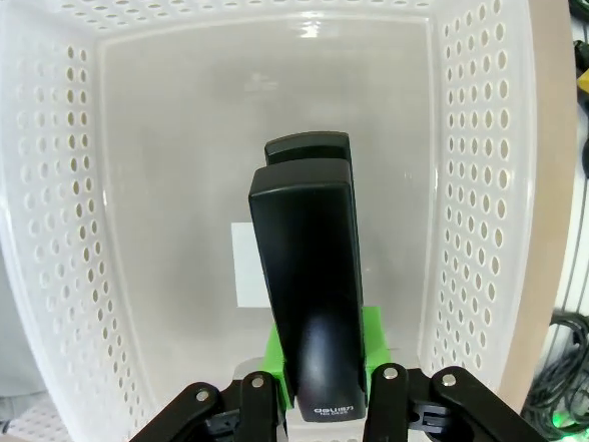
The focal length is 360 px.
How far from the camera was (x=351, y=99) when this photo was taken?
179mm

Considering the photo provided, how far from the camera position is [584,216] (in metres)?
0.329

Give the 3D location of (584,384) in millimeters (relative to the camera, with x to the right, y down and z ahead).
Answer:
(415, 228, 359)

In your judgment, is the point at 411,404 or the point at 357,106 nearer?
the point at 411,404

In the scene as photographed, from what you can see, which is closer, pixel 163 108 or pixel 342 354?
pixel 342 354

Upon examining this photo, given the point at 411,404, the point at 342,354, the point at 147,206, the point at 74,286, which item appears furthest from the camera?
the point at 147,206

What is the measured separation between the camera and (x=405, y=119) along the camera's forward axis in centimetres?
18.2

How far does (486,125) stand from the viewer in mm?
139

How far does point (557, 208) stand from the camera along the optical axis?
19.3cm

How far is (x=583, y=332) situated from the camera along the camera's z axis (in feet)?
1.149

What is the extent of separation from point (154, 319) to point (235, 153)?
112mm

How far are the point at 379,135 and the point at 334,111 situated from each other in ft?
0.088

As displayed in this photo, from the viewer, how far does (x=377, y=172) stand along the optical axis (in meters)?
0.188

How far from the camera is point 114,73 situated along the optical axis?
0.571 ft

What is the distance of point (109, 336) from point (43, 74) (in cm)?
14.8

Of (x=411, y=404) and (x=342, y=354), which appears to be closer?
(x=411, y=404)

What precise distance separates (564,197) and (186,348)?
0.262 metres

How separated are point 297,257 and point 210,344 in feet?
0.456

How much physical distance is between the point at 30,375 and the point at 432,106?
1.026 ft

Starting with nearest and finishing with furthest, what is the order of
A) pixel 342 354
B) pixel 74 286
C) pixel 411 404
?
pixel 411 404 < pixel 342 354 < pixel 74 286

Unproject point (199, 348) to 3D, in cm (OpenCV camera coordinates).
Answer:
(-5.9, 7.9, 21.1)

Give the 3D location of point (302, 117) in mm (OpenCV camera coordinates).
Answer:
(4, -53, 181)

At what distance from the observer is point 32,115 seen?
0.130 m
